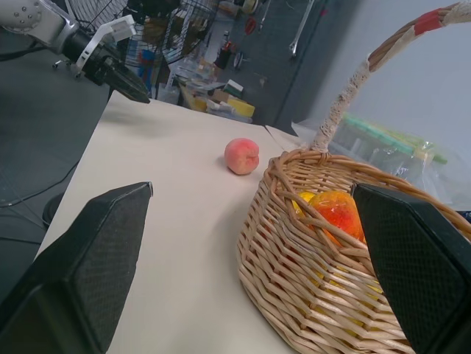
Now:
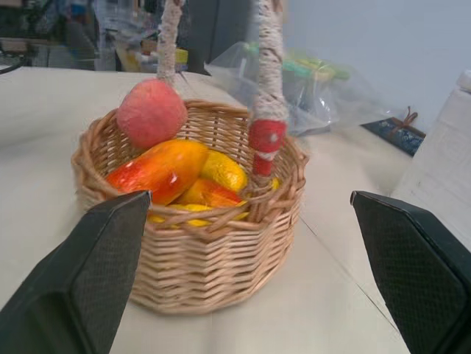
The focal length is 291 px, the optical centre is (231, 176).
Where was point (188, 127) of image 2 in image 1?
[324, 181]
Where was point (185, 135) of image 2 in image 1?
[320, 188]
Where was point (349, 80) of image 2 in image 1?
[447, 165]
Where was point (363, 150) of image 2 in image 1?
hidden
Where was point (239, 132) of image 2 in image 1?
hidden
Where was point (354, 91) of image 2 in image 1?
[452, 176]
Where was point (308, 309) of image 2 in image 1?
out of view
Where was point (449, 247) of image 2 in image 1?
on the gripper
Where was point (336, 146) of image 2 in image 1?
hidden
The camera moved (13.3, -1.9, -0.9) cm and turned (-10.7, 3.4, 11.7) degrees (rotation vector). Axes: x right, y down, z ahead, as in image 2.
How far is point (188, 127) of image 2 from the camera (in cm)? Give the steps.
Same point in image 1: (324, 181)
Lens distortion: small
Corrected for the turn = (324, 181) rotated by (10.7, -3.4, -11.7) degrees = (301, 109)
Shift in x = 301 − 188 = 113 px
Pixels from centre = 301 − 231 = 70 px
Depth = (focal length × move right − pixels from centre × move ahead) ÷ shift = (291 × 13.3 − 70 × (-0.9)) ÷ 113 = (3870.3 − (-63)) ÷ 113 = 3933.3 ÷ 113 = 34.8 cm
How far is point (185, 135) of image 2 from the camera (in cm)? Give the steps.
Same point in image 1: (320, 188)
Lens distortion: small
Corrected for the turn = (320, 188) rotated by (10.7, -3.4, -11.7) degrees = (298, 117)
Shift in x = 298 − 185 = 113 px
Pixels from centre = 298 − 231 = 67 px
Depth = (focal length × move right − pixels from centre × move ahead) ÷ shift = (291 × 13.3 − 67 × (-0.9)) ÷ 113 = (3870.3 − (-60.3)) ÷ 113 = 3930.6 ÷ 113 = 34.8 cm
